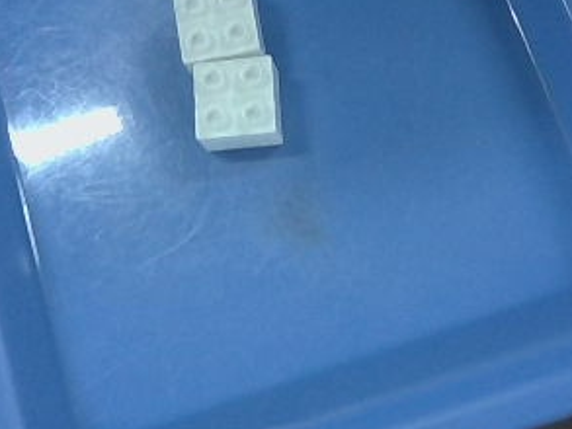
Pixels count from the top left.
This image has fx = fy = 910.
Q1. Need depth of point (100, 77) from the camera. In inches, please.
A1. Roughly 15 inches from the viewpoint.

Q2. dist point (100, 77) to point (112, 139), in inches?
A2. Approximately 1 inch.

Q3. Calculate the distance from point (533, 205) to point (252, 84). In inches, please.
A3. It's about 5 inches.

